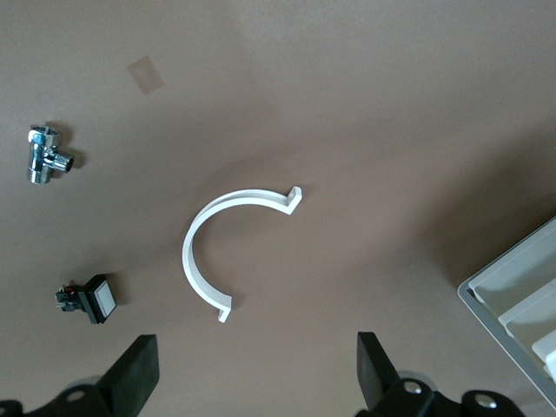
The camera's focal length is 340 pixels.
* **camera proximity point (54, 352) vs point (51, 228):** point (51, 228)
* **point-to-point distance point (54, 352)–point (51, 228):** 0.19 meters
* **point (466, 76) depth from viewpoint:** 0.35 meters
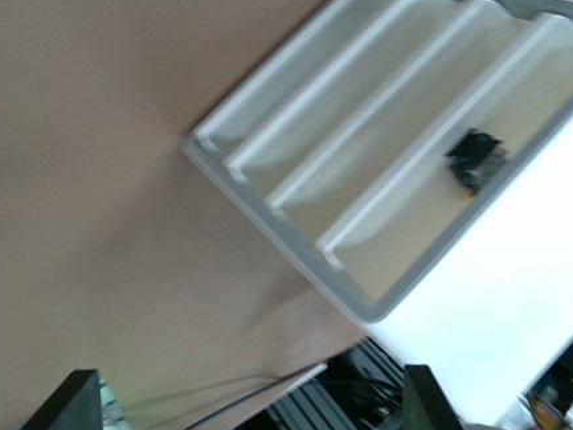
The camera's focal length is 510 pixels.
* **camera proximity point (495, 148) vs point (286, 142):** point (495, 148)
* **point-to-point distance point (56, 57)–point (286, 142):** 0.20 meters
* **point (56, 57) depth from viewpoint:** 0.40 meters
